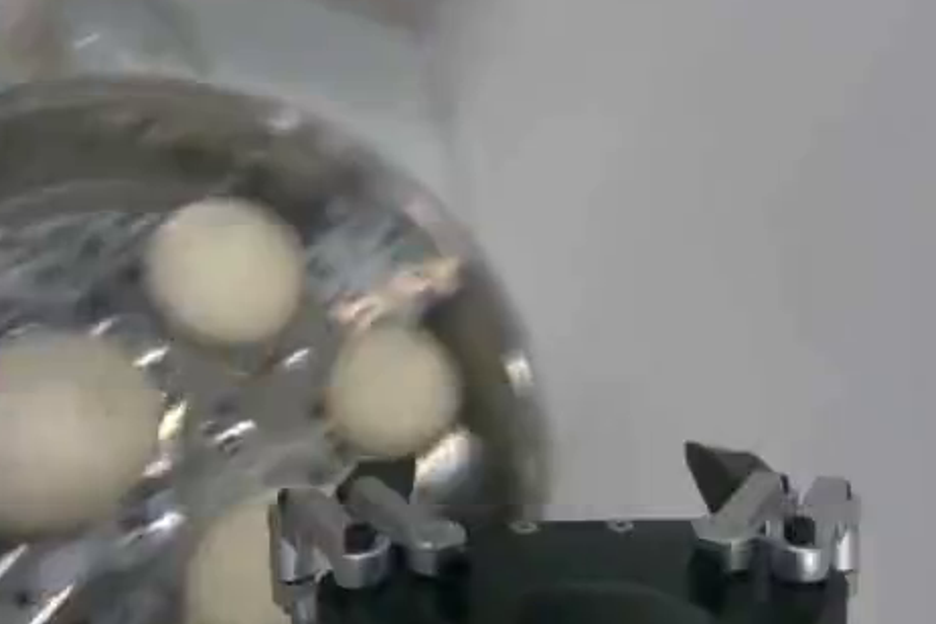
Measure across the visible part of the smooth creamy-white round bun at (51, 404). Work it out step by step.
Physical span ≈ 7.6 cm
Opposite edges: (32, 534), (62, 333)
Apparent span = √((62 − 32)² + (534 − 333)²) = 203 px
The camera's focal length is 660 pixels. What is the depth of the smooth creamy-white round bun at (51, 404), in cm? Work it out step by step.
Depth = focal length × physical span ÷ apparent span = 660 × 7.6 ÷ 203 = 24.7 cm
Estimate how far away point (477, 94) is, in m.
0.754
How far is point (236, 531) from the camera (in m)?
0.294
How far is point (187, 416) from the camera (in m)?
0.310
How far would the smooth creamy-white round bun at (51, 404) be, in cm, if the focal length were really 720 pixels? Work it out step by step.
Depth = focal length × physical span ÷ apparent span = 720 × 7.6 ÷ 203 = 27.0 cm
